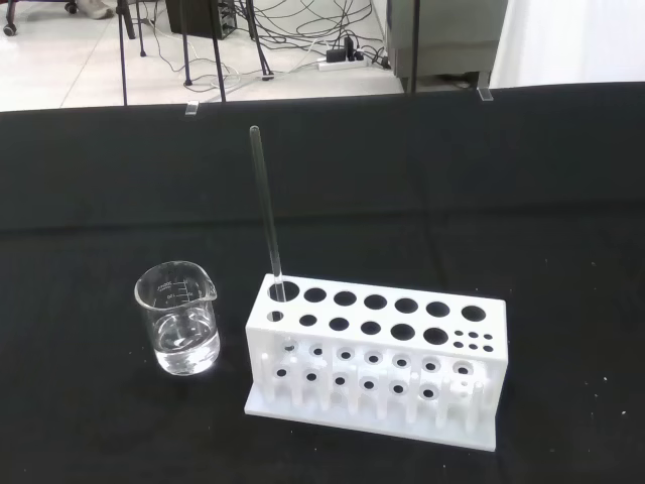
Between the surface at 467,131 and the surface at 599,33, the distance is 0.6 meters.
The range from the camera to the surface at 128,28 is 3.0 meters.
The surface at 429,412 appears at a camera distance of 0.6 meters.
